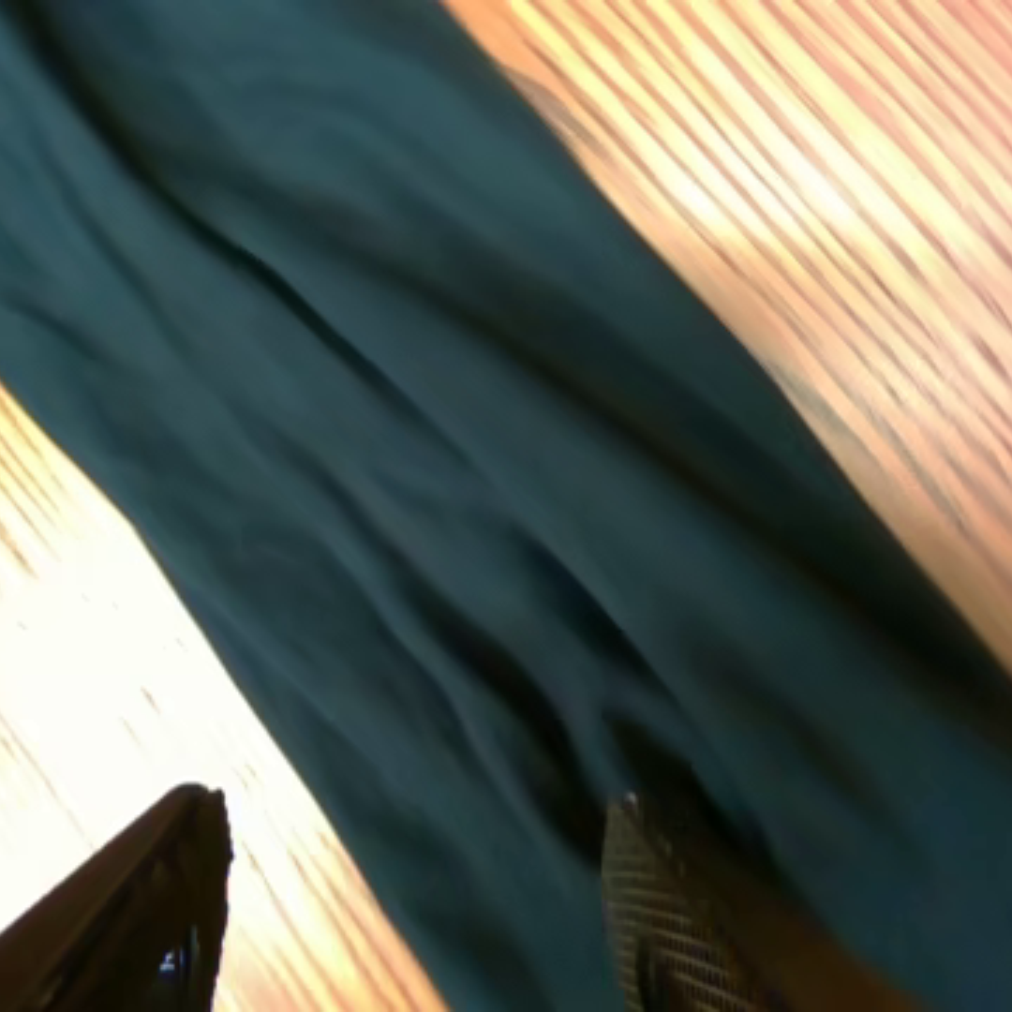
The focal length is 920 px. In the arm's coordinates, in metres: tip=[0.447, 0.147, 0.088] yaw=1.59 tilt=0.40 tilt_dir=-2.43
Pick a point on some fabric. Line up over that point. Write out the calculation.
Fabric: pixel (549, 586)
Where the gripper would land: (537, 617)
Error right in the picture ≈ 0.003 m
Error up in the picture ≈ 0.007 m
Picture right, in the arm's axes = (cos(yaw), sin(yaw)) = (cos(1.59), sin(1.59)) = (-0.019, 1.000)
Picture up, in the arm's axes = (-sin(yaw), cos(yaw)) = (-1.000, -0.019)
Move = error right × picture right + error up × picture up = 0.003 × (-0.019, 1.000) + 0.007 × (-1.000, -0.019) = (-0.007, 0.003) m
Goal = tip + move = (0.447, 0.147) + (-0.007, 0.003) = (0.440, 0.150) m
Length of the move = √((-0.007)² + 0.003²) = 0.008 m
Already lined up (within 0.02 m)? 0.008 < 0.02, so yes
